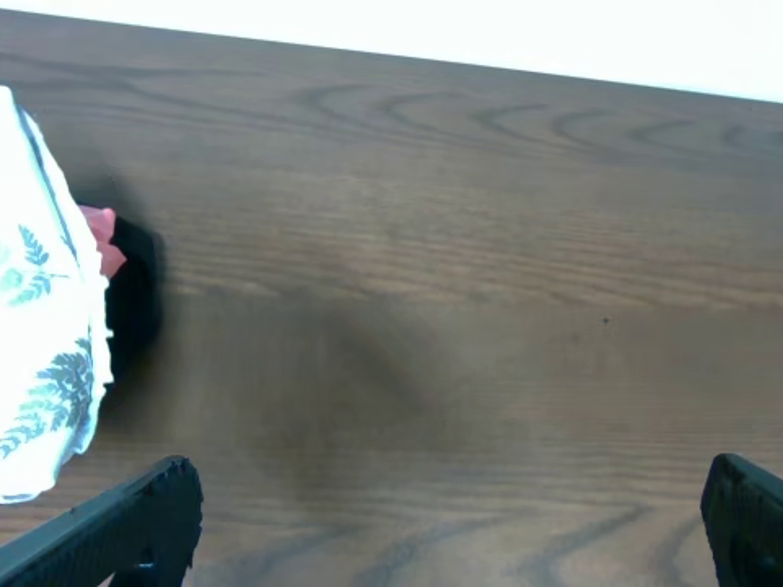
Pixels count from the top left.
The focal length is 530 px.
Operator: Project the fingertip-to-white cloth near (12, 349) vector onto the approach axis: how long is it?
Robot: 13.8 centimeters from the fingertips.
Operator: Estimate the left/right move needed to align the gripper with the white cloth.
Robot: 20.1 centimeters left or so.
